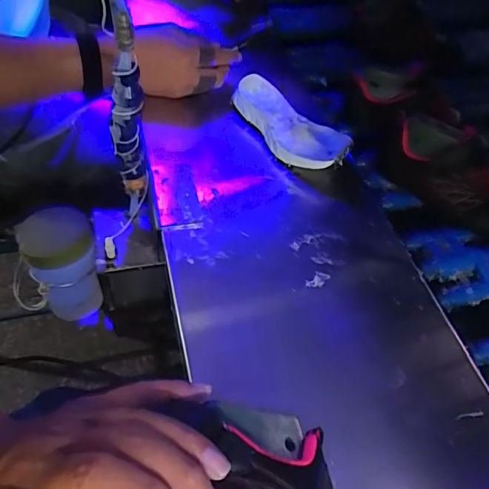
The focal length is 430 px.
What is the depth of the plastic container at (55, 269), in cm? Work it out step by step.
Edges: (47, 208), (77, 320)
Physical size ~ 13.5 cm
Apparent size = sqrt((77 - 47)**2 + (320 - 208)**2) = 116 px
Depth = focal length * physical size / apparent size = 430 * 13.5 / 116 = 50.0 cm
